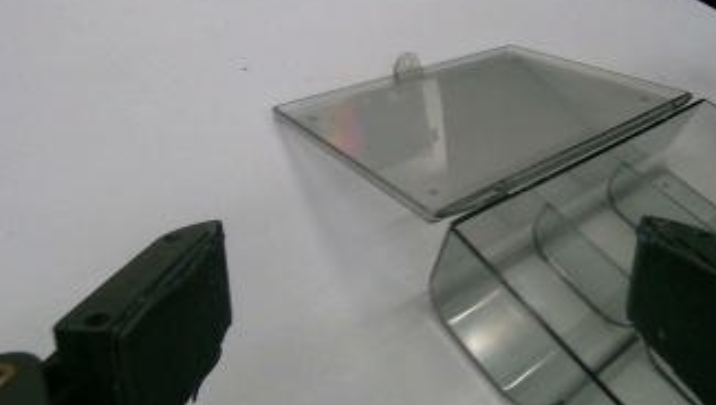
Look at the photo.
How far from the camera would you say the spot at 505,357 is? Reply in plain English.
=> Seen from the camera, the spot at 505,357 lies at a depth of 15.4 cm.
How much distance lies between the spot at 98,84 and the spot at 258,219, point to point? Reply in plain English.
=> As the crow flies, the spot at 98,84 to the spot at 258,219 is 12.0 cm.
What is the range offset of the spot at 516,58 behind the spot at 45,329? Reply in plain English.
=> Behind the spot at 45,329, at a greater camera distance, sits the spot at 516,58, by 16.8 cm.
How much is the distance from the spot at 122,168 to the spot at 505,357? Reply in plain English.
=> A straight line from the spot at 122,168 to the spot at 505,357 would be 17.5 cm long.
